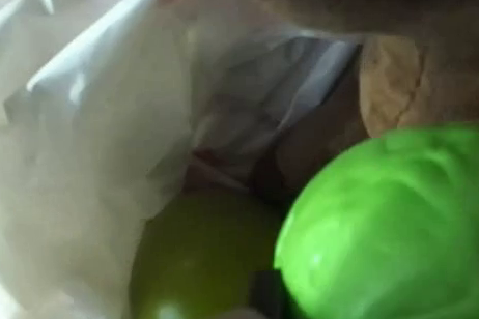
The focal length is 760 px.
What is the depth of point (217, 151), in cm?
25.5
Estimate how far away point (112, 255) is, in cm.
22.9
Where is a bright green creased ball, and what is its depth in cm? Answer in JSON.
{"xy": [459, 261], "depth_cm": 12.8}
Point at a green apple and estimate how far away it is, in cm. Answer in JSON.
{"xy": [210, 235], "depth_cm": 23.6}
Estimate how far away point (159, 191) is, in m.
0.237
